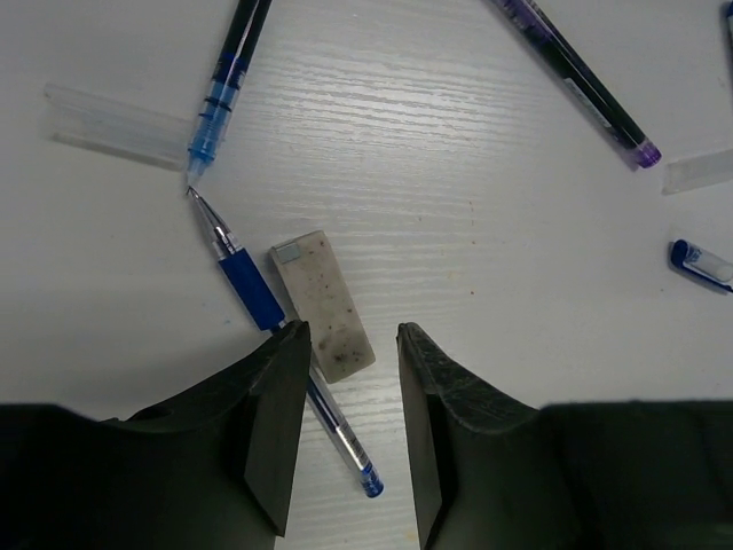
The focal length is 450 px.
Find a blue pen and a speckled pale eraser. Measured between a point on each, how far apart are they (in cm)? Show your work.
Blue pen: pixel (237, 266), depth ≈ 15.3 cm
Speckled pale eraser: pixel (306, 262), depth ≈ 15.8 cm
Gap across the image ≈ 2.3 cm
Depth gap = 15.8 − 15.3 = 0.5 cm
Distance = √(gap across the image² + depth gap²) = √(2.3² + 0.5²) = 2.4 cm
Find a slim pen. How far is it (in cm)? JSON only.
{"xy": [528, 17], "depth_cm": 17.3}
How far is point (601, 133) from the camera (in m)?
0.196
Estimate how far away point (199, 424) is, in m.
0.066
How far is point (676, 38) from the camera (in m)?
0.201
